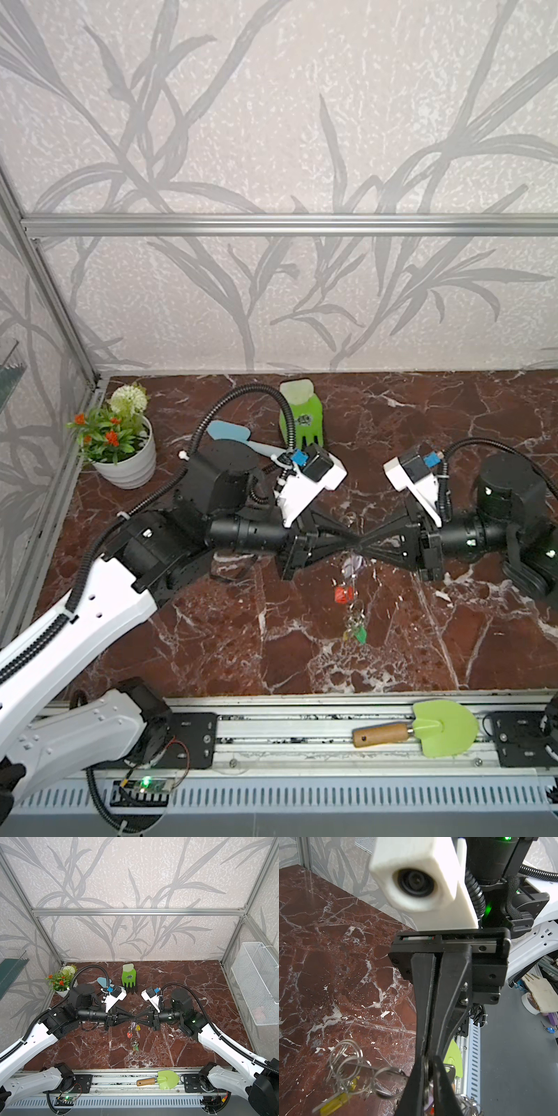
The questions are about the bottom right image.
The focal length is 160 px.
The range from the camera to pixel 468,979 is 0.120 meters.
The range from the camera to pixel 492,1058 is 0.459 meters.
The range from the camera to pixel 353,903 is 0.647 meters.
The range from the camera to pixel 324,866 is 0.694 meters.
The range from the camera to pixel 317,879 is 0.645 meters.
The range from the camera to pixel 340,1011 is 0.389 meters.
